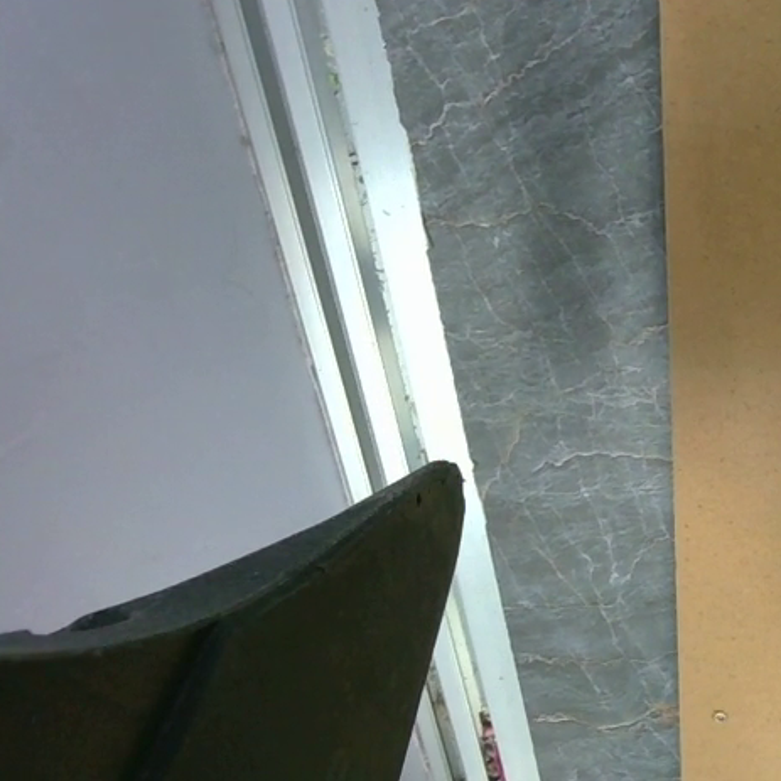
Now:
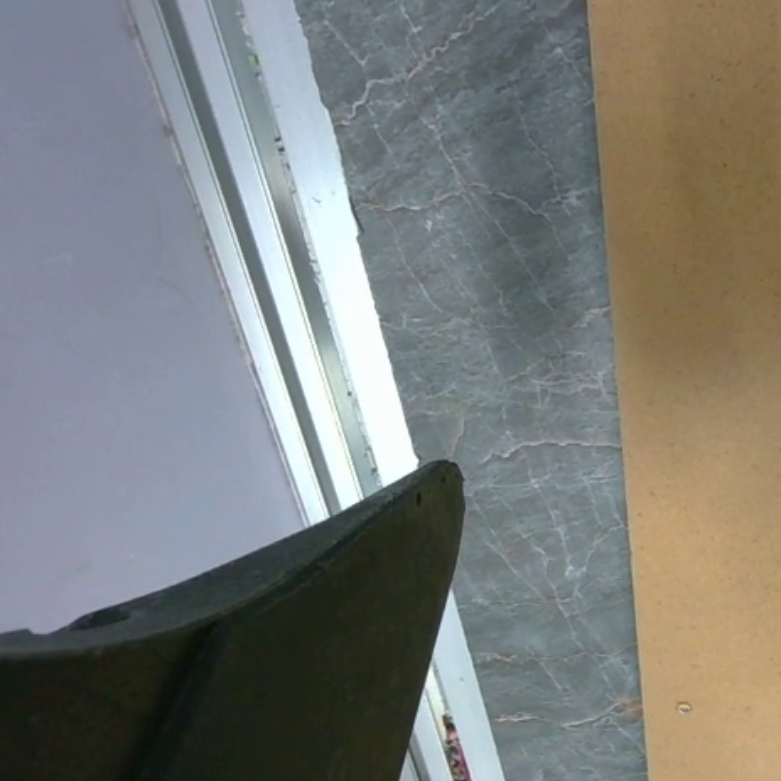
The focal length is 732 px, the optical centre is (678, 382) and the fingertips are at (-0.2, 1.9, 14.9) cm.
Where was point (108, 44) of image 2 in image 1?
[194, 58]
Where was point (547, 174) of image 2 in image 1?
[612, 197]
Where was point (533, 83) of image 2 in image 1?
[604, 110]
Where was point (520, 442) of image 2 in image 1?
[572, 452]
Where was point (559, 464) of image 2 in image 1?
[609, 475]
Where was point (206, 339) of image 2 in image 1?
[269, 341]
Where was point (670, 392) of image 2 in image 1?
[722, 409]
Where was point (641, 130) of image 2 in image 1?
[706, 158]
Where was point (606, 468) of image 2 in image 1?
[655, 480]
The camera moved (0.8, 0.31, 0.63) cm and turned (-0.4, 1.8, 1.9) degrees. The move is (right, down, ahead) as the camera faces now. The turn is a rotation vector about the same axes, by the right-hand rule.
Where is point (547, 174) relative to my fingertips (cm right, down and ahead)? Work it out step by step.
Same point in image 1: (612, 197)
Lens distortion: small
With the camera's turn undone = (612, 197) rotated by (0.4, -1.8, -1.9) degrees = (582, 194)
Parallax in x = 582 − 547 = 35 px
Pixels from centre = 582 − 678 = -96 px
Depth = (focal length × move right − pixels from centre × move ahead) / parallax = (732 × 0.8 − (-96) × 0.63) / 35 = (585.6 − (-60.48)) / 35 = 646.08 / 35 = 18.5 cm
Right of the camera = (x − centre x) × depth / focal length = (547 − 678) × 18.5 / 732 = -3.3 cm
Down from the camera = (y − centre y) × depth / focal length = (174 − 382) × 18.5 / 732 = -5.3 cm
From the fingertips = (right, down, depth) − fingertips = (-3.3, -5.3, 18.5) − (-0.2, 1.9, 14.9) = (-3.1, -7.2, 3.6) cm
Between the fingers? no
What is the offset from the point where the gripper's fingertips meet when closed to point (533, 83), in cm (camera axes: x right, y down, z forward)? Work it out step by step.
Same point in image 1: (604, 110)
Lens distortion: small
With the camera's turn undone = (604, 110) rotated by (0.4, -1.8, -1.9) degrees = (571, 106)
Parallax in x = 571 − 533 = 38 px
Pixels from centre = 571 − 678 = -107 px
Depth = (focal length × move right − pixels from centre × move ahead) / parallax = (732 × 0.8 − (-107) × 0.63) / 38 = (585.6 − (-67.41)) / 38 = 653.01 / 38 = 17.2 cm
Right of the camera = (x − centre x) × depth / focal length = (533 − 678) × 17.2 / 732 = -3.4 cm
Down from the camera = (y − centre y) × depth / focal length = (83 − 382) × 17.2 / 732 = -7.0 cm
From the fingertips = (right, down, depth) − fingertips = (-3.4, -7.0, 17.2) − (-0.2, 1.9, 14.9) = (-3.2, -8.9, 2.3) cm
Between the fingers? no
